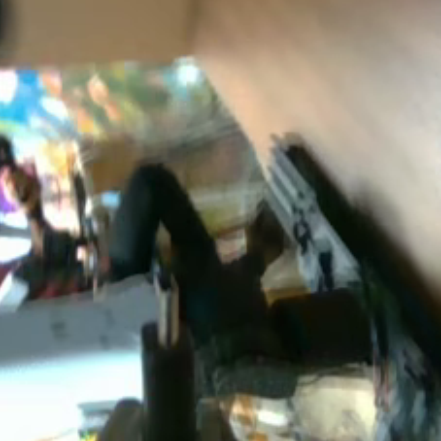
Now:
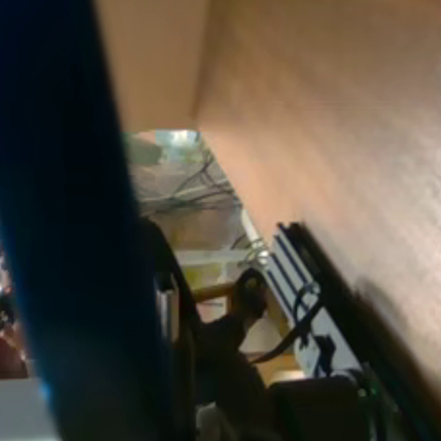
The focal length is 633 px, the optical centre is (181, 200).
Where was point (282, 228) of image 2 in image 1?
[278, 141]
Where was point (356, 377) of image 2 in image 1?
[357, 287]
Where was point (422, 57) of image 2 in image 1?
out of view
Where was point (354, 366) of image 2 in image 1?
[354, 277]
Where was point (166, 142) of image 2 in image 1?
[172, 84]
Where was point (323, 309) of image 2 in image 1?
[323, 222]
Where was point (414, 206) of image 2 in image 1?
[405, 108]
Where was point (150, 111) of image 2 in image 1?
[143, 44]
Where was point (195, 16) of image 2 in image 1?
out of view
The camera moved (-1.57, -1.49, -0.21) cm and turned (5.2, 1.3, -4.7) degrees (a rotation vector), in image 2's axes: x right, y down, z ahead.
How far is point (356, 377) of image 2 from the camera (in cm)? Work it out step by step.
Same point in image 1: (357, 287)
Lens distortion: small
With the camera's turn undone = (357, 287) rotated by (-5.2, -1.3, 4.7) degrees = (334, 360)
Shift in x = 334 - 356 = -22 px
Pixels from centre = 334 - 181 = 153 px
Depth = (focal length * move right - pixels from centre * move ahead) / shift = (633 * (-1.57) - 153 * (-0.21)) / (-22) = (-993.81 - (-32.13)) / (-22) = -961.68 / (-22) = 43.7 cm
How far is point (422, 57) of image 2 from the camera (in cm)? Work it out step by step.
Same point in image 1: out of view, so can't triangulate
Depth by eye ~ 40.5 cm
